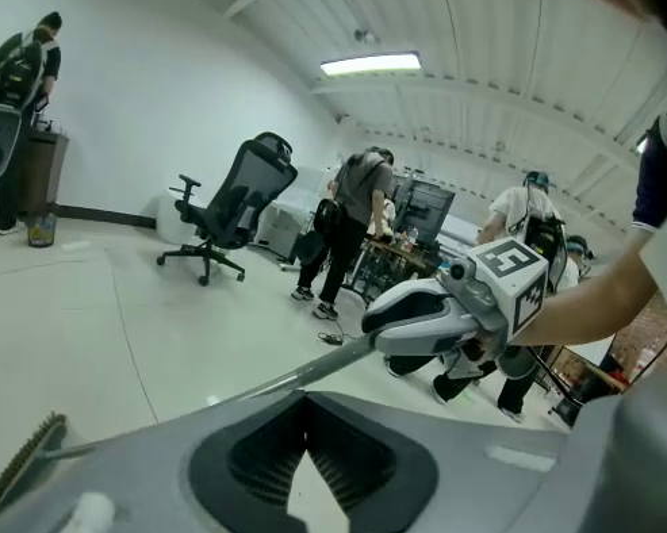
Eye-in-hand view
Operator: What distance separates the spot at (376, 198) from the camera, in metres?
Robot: 1.50 m
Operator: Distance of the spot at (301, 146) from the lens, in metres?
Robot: 3.09 m
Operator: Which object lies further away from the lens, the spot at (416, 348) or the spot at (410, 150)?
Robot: the spot at (410, 150)
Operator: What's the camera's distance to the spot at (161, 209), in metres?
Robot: 1.60 m
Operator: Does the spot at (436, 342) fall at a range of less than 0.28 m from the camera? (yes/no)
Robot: yes
